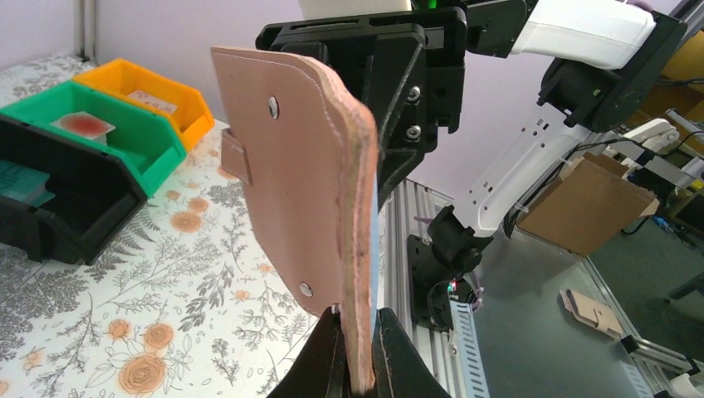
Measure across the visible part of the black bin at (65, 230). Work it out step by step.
Physical size ≈ 14.1 cm
Edges: (34, 260), (78, 143)
Size in pixels = √((78 - 34)² + (260 - 143)²) = 125 px
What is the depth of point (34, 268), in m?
0.381
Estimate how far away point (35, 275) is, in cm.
37.6
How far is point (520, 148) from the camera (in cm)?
46.6
